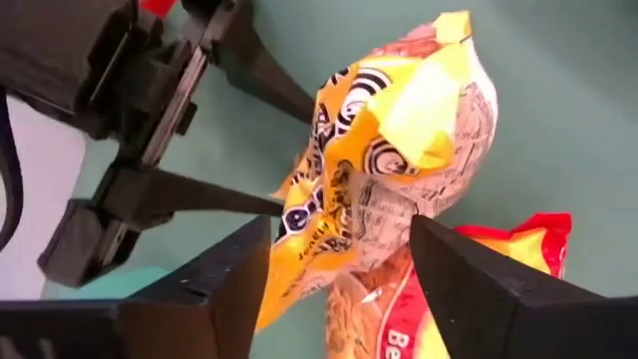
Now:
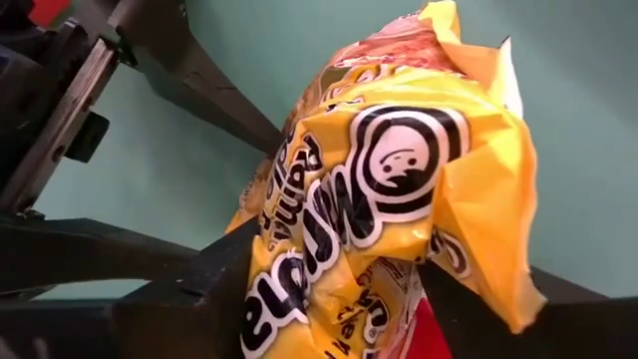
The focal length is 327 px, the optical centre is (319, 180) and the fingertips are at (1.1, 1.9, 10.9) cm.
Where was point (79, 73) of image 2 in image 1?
[185, 72]
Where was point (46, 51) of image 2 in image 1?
[170, 59]
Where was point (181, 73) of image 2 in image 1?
[254, 69]
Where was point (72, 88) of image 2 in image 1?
[181, 83]
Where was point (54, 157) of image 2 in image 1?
[171, 131]
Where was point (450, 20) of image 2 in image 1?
[462, 26]
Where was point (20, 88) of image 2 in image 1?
[162, 85]
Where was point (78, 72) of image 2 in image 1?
[185, 72]
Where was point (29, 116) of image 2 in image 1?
[164, 102]
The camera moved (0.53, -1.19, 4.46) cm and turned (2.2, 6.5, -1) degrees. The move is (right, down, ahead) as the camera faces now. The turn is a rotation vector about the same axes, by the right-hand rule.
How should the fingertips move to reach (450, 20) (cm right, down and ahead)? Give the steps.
Match in image 1: (462, 26)
Lens distortion: small
Without the rotation = (462, 26) rotated by (-2.2, -6.5, 1) degrees = (420, 49)
Parallax in x = 420 - 450 = -30 px
Pixels from centre = 420 - 319 = 101 px
Depth = (focal length × move right - pixels from centre × move ahead) / parallax = (327 × 0.53 - 101 × 4.46) / (-30) = (173.31 - 450.46) / (-30) = -277.15 / (-30) = 9.2 cm
Right of the camera = (x - centre x) × depth / focal length = (450 - 319) × 9.2 / 327 = 3.7 cm
Down from the camera = (y - centre y) × depth / focal length = (20 - 180) × 9.2 / 327 = -4.5 cm
From the fingertips = (right, down, depth) - fingertips = (3.7, -4.5, 9.2) - (1.1, 1.9, 10.9) = (2.6, -6.4, -1.7) cm
Is that point where the fingertips would close? no
